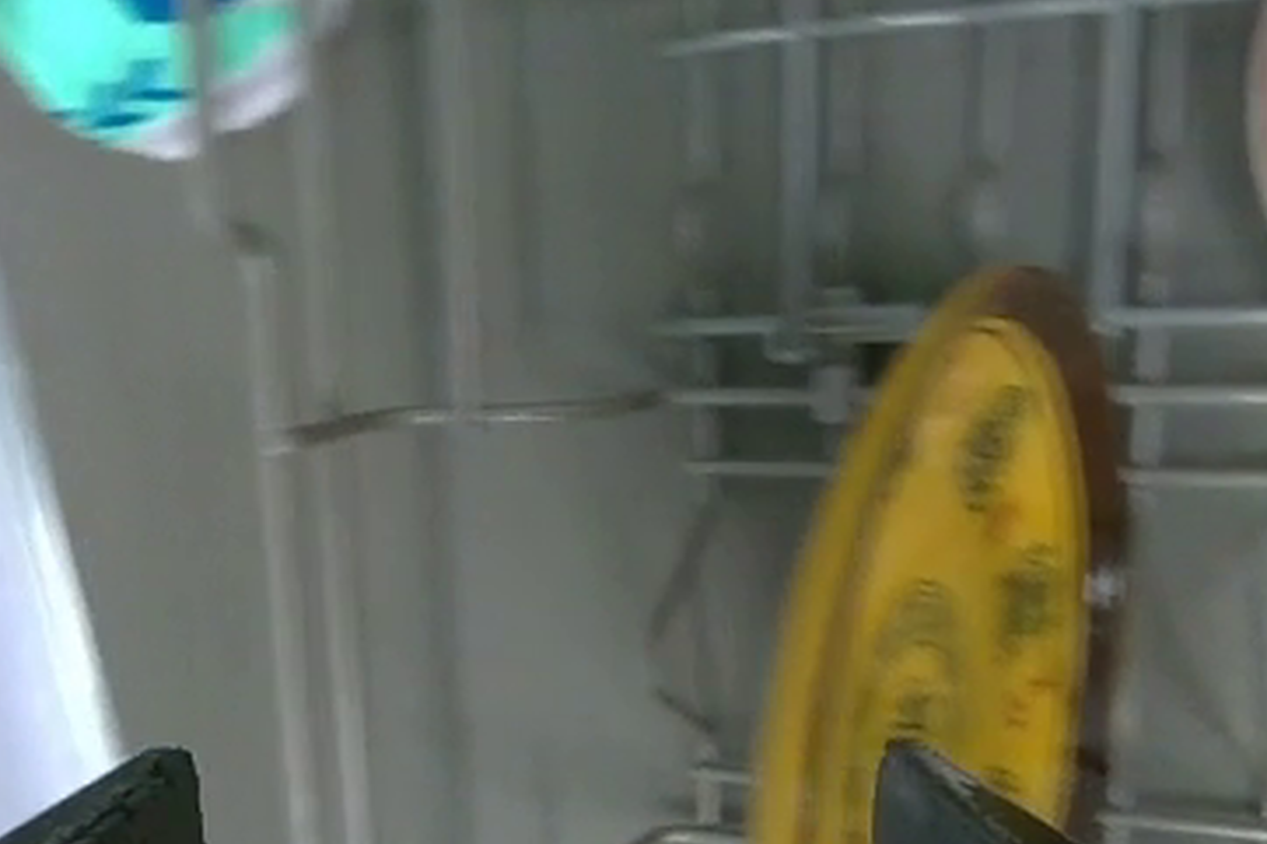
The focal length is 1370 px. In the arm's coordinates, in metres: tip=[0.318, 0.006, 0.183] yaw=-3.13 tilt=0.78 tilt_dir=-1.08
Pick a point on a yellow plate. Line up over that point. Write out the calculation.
Yellow plate: pixel (950, 604)
Where the gripper would land: (855, 558)
Offset right in the image ≈ 0.028 m
Offset up in the image ≈ 0.002 m
Image right, in the arm's axes = (cos(yaw), sin(yaw)) = (cos(-3.13), sin(-3.13)) = (-1.000, -0.012)
Image up, in the arm's axes = (-sin(yaw), cos(yaw)) = (0.012, -1.000)
Move = offset right · image right + offset up · image up = 0.028 · (-1.000, -0.012) + 0.002 · (0.012, -1.000) = (-0.028, -0.002) m
Target = tip + move = (0.318, 0.006) + (-0.028, -0.002) = (0.290, 0.004) m
Length of the move = √((-0.028)² + (-0.002)²) = 0.028 m
Already lined up (within 0.02 m)? 0.028 ≥ 0.02, so no
